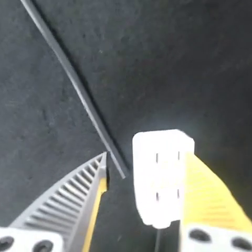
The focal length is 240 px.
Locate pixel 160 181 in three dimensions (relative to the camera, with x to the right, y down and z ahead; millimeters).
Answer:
(18, 29, 123)

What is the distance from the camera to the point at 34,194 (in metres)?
0.147

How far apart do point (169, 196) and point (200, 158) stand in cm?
3.5

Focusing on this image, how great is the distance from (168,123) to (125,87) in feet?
0.108

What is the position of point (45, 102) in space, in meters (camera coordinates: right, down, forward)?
(-0.045, -0.013, 0.133)

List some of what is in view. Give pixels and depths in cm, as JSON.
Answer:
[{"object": "white plug", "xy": [160, 179], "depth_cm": 12.3}]

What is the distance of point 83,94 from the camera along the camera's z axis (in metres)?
0.133

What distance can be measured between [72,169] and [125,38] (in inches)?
3.20

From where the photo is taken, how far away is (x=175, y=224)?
0.517 ft

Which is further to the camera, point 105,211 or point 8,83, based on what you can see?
point 105,211

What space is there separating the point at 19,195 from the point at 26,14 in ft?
0.342

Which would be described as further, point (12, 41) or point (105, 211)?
point (105, 211)

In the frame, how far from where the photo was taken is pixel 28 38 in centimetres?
12.4

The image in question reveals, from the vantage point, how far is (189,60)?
0.432 ft

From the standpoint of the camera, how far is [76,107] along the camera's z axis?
0.442 feet

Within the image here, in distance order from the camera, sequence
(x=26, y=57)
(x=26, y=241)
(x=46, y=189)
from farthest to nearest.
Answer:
(x=46, y=189) > (x=26, y=57) > (x=26, y=241)

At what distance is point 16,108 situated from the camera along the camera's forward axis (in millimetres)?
133

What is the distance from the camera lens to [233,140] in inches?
5.74
